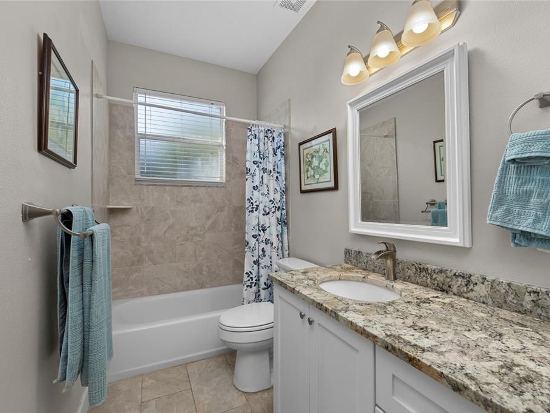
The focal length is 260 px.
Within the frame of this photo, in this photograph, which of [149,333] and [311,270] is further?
[149,333]

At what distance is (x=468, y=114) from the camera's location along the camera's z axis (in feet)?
3.34

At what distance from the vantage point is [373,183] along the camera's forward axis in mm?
1486

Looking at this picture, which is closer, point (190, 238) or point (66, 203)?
point (66, 203)

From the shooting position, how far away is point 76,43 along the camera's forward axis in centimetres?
140

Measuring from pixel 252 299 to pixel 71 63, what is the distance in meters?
1.95

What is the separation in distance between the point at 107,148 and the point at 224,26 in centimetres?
145

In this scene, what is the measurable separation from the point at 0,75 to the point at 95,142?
124 cm

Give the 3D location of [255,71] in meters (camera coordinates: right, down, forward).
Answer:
(-0.23, -1.55, 3.00)

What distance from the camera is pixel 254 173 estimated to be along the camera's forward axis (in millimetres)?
2314

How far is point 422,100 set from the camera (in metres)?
1.20

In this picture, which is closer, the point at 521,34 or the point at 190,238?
the point at 521,34

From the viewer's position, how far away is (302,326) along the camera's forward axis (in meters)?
1.15

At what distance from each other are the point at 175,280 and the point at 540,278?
259 centimetres

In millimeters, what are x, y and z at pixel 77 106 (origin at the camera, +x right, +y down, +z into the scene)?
(-1034, -520, 1369)

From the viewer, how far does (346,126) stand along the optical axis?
1660mm

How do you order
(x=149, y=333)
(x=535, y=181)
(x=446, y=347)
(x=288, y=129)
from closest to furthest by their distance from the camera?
(x=446, y=347) → (x=535, y=181) → (x=149, y=333) → (x=288, y=129)

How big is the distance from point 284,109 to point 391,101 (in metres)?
1.24

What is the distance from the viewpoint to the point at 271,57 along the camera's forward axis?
267cm

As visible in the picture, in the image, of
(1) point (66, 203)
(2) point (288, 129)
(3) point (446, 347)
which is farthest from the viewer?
(2) point (288, 129)

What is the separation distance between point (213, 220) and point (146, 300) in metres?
0.97

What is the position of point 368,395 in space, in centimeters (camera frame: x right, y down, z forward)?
(28, 57, 79)

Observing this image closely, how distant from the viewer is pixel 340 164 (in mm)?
1736
